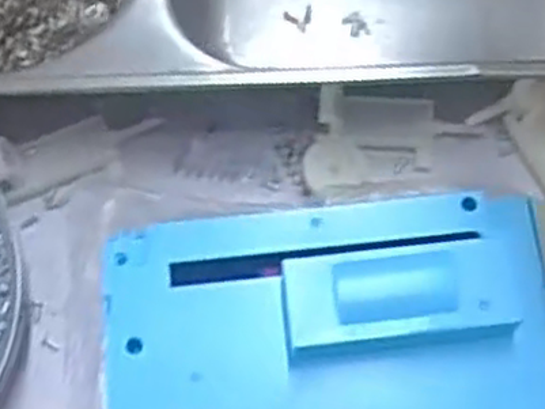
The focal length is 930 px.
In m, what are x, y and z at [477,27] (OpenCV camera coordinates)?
(0.077, -0.066, 0.344)

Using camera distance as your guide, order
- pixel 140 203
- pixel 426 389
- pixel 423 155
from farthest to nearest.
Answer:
pixel 423 155, pixel 140 203, pixel 426 389

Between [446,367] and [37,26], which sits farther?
[37,26]

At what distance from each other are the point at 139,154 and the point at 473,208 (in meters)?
0.127

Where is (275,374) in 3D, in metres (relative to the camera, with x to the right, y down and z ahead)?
(0.001, 0.045, 0.250)

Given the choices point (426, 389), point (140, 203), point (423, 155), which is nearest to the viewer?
point (426, 389)

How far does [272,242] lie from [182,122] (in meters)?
0.087

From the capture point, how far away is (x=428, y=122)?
0.329 m

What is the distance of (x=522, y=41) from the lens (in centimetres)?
34.0

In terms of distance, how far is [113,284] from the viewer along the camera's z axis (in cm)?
26.9

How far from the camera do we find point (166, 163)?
33.4 centimetres

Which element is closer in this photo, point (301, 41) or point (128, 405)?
point (128, 405)

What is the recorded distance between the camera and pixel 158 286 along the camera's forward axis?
10.33 inches

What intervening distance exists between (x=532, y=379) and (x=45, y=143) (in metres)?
0.187

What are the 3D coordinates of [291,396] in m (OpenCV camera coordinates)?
(0.005, 0.051, 0.247)

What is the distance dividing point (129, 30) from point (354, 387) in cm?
14.2

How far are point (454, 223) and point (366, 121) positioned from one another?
7.7cm

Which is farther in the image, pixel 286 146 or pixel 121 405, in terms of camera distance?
pixel 286 146

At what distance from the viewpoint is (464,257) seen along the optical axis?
24.4 centimetres

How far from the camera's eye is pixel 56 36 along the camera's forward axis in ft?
1.054

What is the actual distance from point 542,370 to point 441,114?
114 millimetres

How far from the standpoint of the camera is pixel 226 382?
25.0 cm

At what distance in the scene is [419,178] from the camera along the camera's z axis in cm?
32.5
